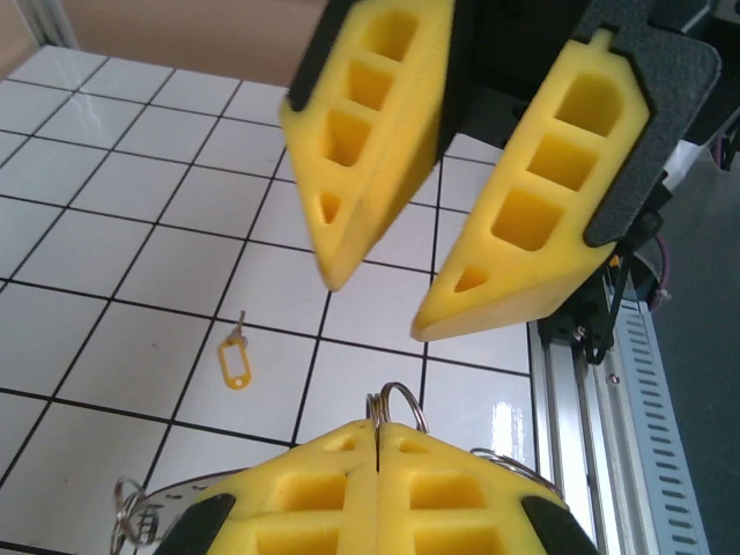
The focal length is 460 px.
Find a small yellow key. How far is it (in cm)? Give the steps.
Position in the image: (237, 382)
Edge pixels: (217, 352), (245, 349)
Size in the image = √((245 - 217)² + (352 - 349)²) = 28 px
Physical size ≈ 2.4 cm
Depth = focal length × physical size / size in the image = 460 × 2.4 / 28 = 39.4 cm
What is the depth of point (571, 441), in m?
0.390
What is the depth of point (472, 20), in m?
0.108
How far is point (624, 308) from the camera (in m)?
0.481
